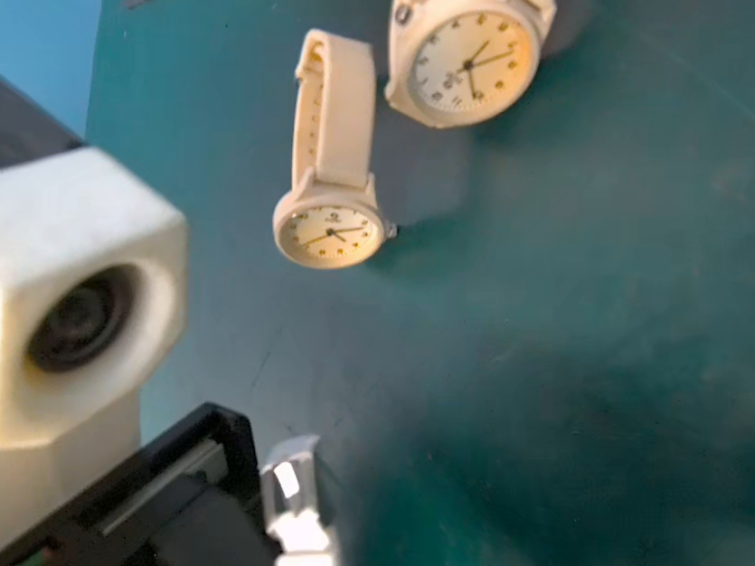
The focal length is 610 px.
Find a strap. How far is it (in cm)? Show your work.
Position in the image: (336, 65)
Edges: (330, 182), (338, 36)
Span in the image = sqrt((338 - 330)^2 + (182 - 36)^2) = 146 px
Real span ≈ 3.7 cm
Depth = focal length * real span / span in the image = 610 * 3.7 / 146 = 15.5 cm
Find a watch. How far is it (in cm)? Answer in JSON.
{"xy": [469, 32], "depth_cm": 14.0}
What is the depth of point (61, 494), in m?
0.12
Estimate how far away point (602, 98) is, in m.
0.13
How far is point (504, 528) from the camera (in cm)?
14.2
